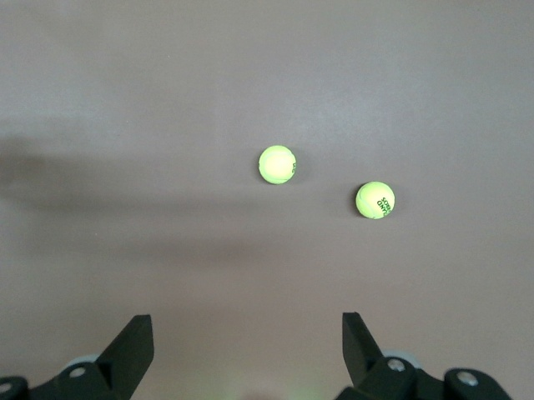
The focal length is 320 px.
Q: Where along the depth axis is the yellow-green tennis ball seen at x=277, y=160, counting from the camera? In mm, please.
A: Approximately 562 mm
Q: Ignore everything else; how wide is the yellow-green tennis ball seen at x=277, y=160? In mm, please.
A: Approximately 65 mm
